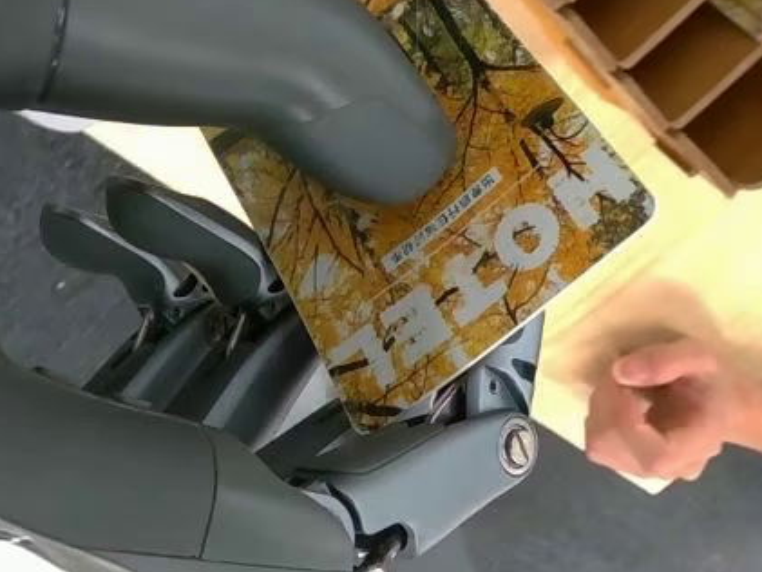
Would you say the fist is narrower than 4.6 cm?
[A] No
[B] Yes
A
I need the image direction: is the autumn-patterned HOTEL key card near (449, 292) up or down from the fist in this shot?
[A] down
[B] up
B
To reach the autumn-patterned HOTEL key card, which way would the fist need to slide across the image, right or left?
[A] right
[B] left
B
